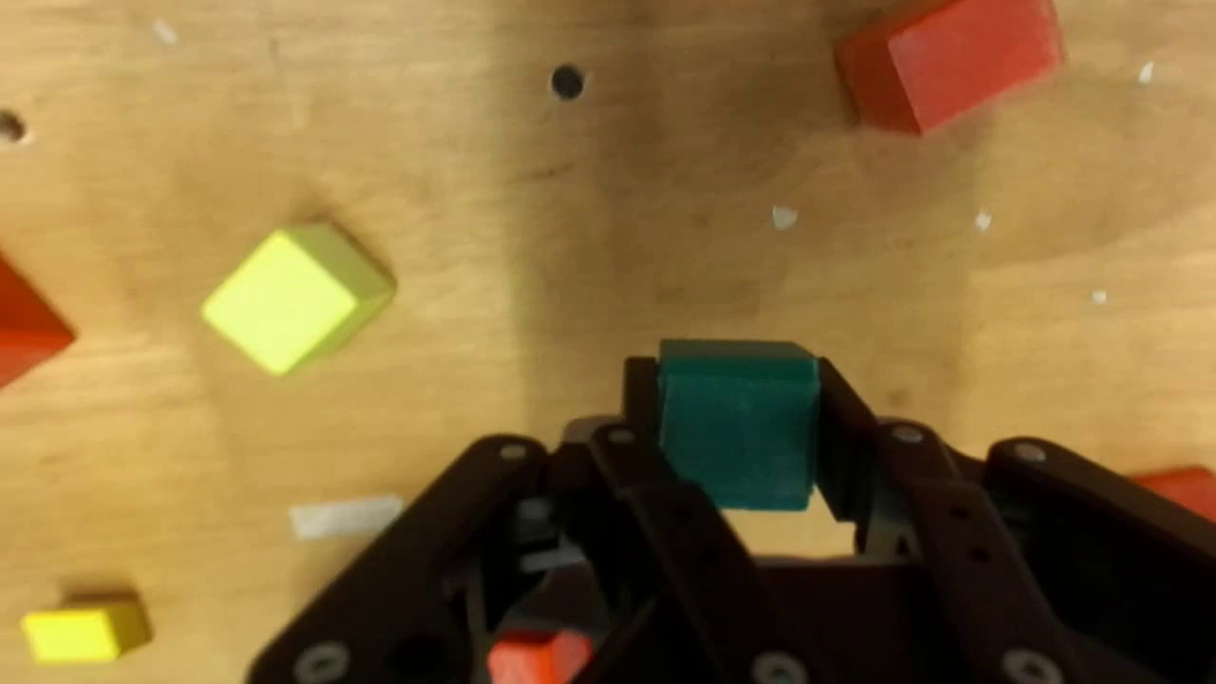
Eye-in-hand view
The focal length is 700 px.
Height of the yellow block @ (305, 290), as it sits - 3.0 centimeters
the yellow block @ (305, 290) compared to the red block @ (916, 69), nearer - The red block
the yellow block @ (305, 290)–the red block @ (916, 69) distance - 16.3 centimeters
